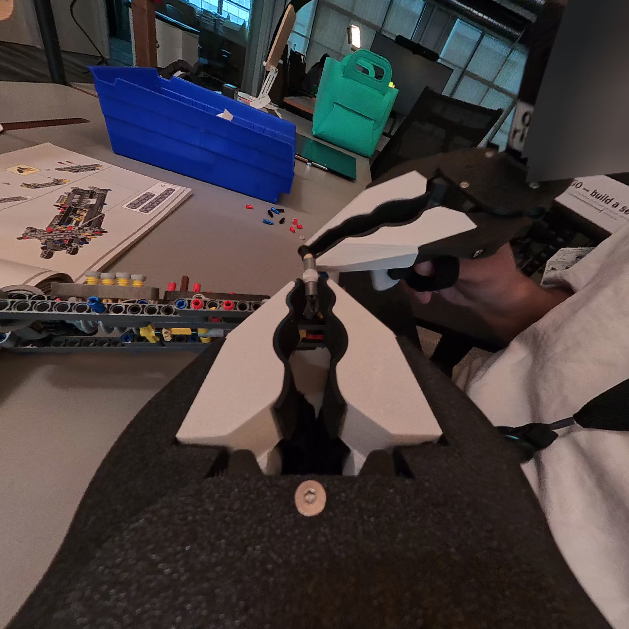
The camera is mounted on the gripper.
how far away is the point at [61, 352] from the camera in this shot 18.1 centimeters
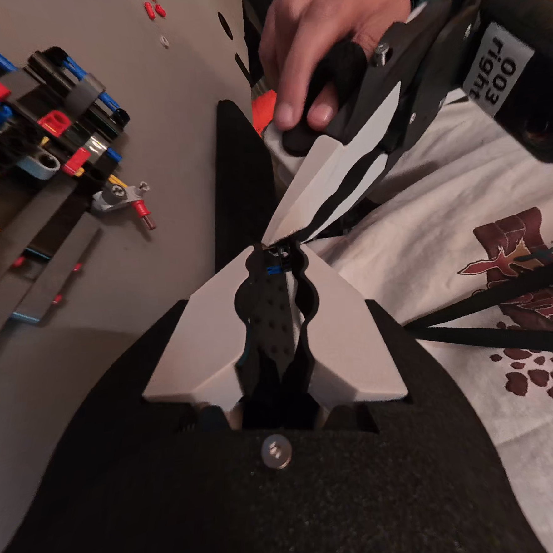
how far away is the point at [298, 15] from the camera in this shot 13.3 centimeters
